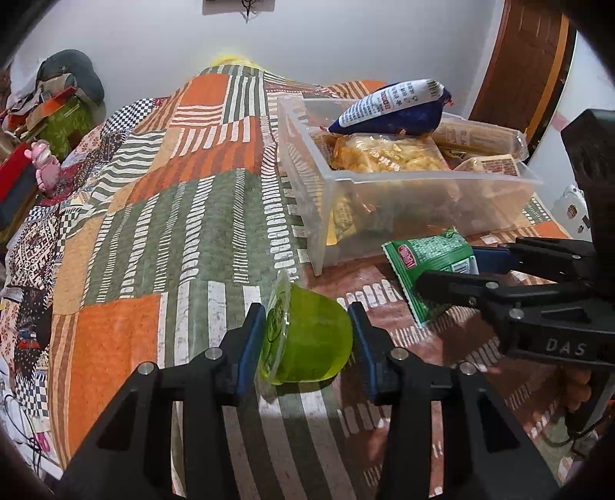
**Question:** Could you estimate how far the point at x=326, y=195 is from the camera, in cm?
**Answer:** 10.8

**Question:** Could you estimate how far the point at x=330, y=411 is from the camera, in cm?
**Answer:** 10.4

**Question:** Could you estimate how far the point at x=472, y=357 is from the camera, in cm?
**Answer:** 10.7

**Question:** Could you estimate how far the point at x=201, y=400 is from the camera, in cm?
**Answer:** 5.3

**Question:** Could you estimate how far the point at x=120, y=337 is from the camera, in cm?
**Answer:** 11.8

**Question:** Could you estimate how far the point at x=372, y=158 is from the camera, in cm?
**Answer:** 13.2

